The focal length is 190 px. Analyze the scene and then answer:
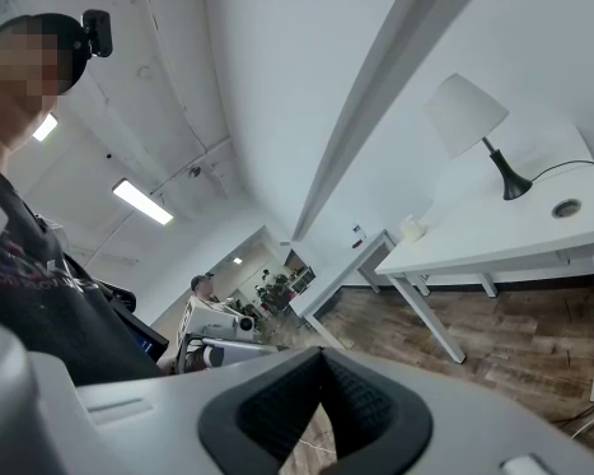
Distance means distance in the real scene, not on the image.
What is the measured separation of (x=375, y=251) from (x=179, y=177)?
2818 mm

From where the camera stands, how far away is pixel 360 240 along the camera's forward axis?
1.83m

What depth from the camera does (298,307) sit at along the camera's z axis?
150.9cm

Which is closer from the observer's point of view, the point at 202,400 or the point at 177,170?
the point at 202,400

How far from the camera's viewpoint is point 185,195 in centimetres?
300.5

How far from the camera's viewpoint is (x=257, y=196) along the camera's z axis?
357.0 cm

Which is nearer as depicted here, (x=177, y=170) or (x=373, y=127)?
(x=373, y=127)

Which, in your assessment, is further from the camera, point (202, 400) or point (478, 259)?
point (478, 259)

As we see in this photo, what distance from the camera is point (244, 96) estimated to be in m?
1.57

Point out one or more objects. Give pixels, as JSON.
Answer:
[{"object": "long white ceiling strip light", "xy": [144, 203]}]

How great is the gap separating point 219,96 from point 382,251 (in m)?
2.45

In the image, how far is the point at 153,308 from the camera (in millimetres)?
3176

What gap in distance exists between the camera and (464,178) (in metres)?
0.70

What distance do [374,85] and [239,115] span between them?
160.6 cm

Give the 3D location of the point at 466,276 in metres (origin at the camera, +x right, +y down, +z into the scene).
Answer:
(1.152, 0.254, 0.996)

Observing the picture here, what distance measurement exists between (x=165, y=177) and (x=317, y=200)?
83.76 inches

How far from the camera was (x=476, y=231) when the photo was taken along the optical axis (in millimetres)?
391

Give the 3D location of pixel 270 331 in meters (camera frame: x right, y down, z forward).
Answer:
(-0.650, 2.134, 4.083)
